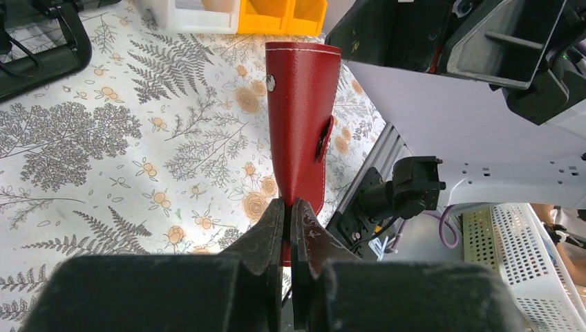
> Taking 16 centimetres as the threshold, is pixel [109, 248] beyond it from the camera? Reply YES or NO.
YES
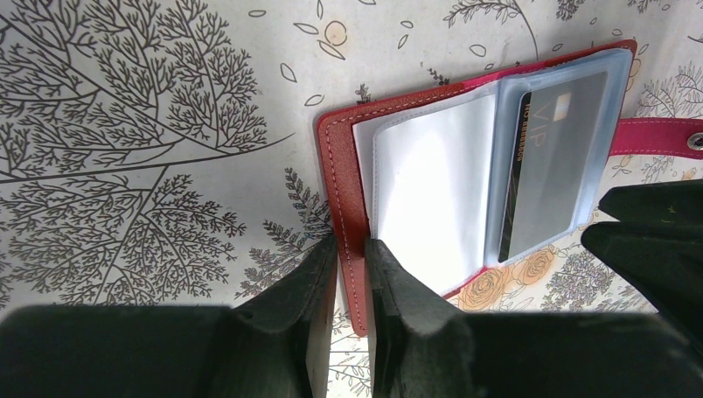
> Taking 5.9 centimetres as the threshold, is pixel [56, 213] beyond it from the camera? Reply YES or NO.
YES
